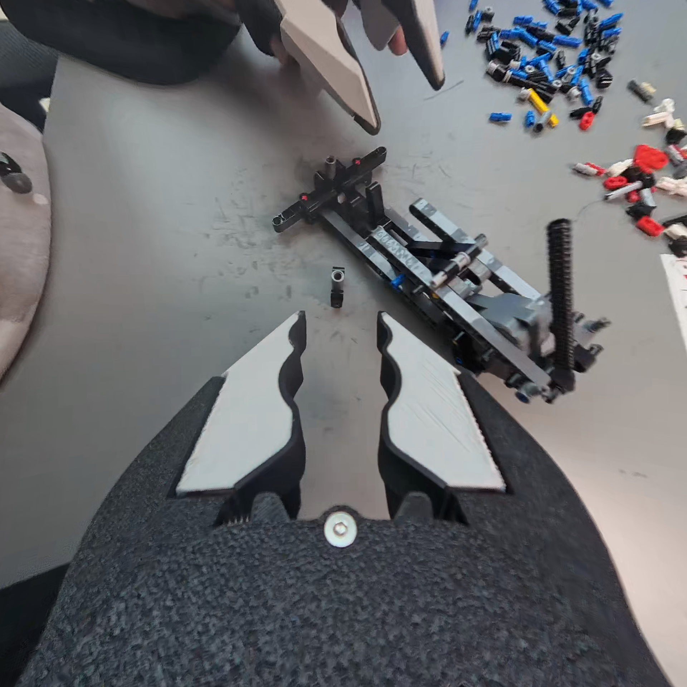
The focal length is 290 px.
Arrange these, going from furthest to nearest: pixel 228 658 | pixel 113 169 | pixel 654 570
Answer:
pixel 113 169 > pixel 654 570 > pixel 228 658

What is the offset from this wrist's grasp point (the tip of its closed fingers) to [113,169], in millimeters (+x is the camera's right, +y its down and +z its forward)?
(-169, -114, 59)

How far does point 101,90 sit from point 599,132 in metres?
0.41

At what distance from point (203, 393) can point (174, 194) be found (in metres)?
0.19

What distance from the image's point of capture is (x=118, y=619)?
4.1 centimetres

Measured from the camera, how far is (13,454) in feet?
0.54

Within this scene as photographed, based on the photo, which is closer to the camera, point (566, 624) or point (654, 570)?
point (566, 624)

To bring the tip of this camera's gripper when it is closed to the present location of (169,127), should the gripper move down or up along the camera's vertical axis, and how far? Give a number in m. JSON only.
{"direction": "up", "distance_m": 0.153}

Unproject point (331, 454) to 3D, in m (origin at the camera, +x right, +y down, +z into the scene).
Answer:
(-0.007, 0.066, 0.173)

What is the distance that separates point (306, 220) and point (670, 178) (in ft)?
0.93

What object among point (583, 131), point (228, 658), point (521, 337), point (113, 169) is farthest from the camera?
point (583, 131)

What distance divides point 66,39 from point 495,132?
13.62 inches

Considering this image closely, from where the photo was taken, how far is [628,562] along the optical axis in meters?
0.17

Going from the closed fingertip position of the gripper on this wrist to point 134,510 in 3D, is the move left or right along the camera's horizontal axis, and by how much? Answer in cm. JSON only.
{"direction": "left", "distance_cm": 4.2}

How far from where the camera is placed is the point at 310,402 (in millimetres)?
180

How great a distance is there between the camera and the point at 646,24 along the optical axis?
0.900ft

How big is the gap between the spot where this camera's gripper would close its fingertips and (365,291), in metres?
0.05

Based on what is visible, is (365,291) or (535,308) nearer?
(535,308)

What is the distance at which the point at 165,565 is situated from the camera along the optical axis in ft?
0.15

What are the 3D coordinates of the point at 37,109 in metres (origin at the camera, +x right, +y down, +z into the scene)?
(-0.347, -0.266, 0.327)

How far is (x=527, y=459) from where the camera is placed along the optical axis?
0.224 feet

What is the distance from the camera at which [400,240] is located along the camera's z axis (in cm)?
20.2

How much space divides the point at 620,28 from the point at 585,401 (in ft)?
1.18

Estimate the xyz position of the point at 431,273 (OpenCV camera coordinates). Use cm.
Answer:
(4.7, -3.7, 15.5)

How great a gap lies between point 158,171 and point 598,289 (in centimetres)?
33.2

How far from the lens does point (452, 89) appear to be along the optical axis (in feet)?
0.81

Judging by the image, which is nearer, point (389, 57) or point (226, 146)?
point (226, 146)
